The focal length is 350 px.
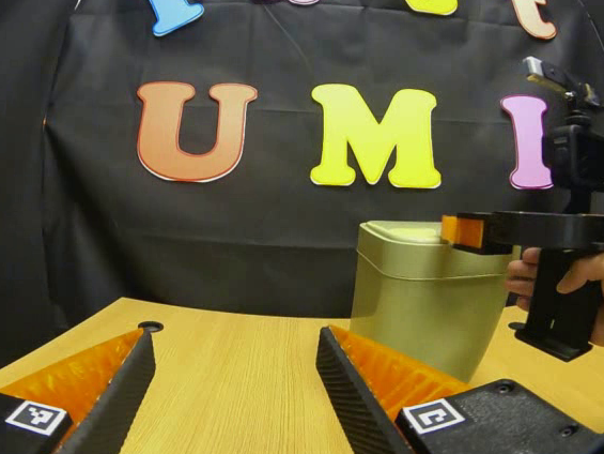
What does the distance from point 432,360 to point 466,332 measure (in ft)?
0.18

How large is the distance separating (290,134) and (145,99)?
1.304ft

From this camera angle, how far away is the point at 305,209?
33.23 inches

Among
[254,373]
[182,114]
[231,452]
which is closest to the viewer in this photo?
[231,452]

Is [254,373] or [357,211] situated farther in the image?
[357,211]

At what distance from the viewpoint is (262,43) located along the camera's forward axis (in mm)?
819

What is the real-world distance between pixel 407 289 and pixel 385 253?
2.12 inches

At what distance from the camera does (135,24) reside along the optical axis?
2.454ft

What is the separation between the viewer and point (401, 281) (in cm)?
37.0

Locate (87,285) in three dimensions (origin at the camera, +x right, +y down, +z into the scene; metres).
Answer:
(-0.573, 0.197, 0.788)

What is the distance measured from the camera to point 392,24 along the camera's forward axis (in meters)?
0.85

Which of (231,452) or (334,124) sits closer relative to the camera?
(231,452)

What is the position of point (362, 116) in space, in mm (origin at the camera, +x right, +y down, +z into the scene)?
(174, -334, 875)

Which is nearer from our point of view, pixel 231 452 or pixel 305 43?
pixel 231 452

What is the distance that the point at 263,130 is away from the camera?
0.83 metres

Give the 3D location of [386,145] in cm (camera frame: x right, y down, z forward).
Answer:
(23.6, -24.6, 89.1)

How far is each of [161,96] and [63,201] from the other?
41.9 cm

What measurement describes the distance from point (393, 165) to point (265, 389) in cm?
70.1

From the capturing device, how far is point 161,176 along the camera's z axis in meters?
0.79

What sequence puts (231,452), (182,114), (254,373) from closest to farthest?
(231,452), (254,373), (182,114)

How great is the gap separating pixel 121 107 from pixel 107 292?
574 millimetres

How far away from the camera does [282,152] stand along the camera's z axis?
32.90 inches

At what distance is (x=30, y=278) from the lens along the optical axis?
0.69 meters
